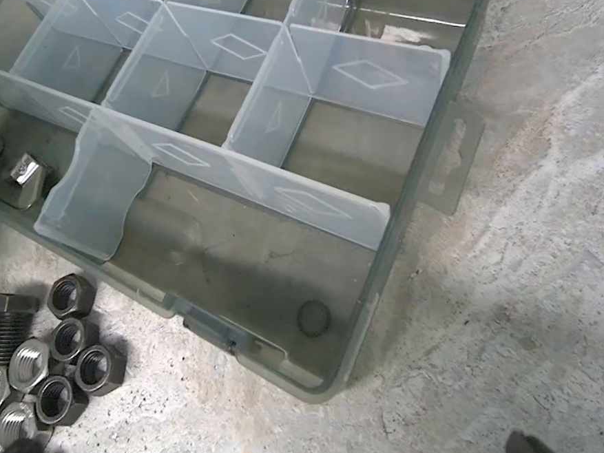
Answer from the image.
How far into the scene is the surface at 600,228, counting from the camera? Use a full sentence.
In camera coordinates, the surface at 600,228 has a depth of 20.4 centimeters.
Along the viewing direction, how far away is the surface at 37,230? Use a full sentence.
Measured from the camera, the surface at 37,230 is 20.1 centimeters away.
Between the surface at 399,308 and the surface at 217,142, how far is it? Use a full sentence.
As the crow flies, the surface at 217,142 to the surface at 399,308 is 13.1 centimeters.
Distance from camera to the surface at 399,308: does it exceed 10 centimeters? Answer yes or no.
yes
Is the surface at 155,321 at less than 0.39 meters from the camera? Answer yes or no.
yes
